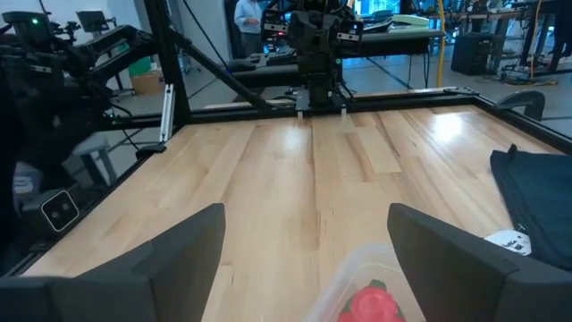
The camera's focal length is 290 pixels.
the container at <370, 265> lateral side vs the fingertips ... Right.
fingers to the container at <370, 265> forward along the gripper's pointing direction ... 93mm.
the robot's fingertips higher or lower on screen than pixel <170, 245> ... Higher.
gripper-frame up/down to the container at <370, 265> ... Down 103mm.
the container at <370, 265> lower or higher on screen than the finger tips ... Lower.
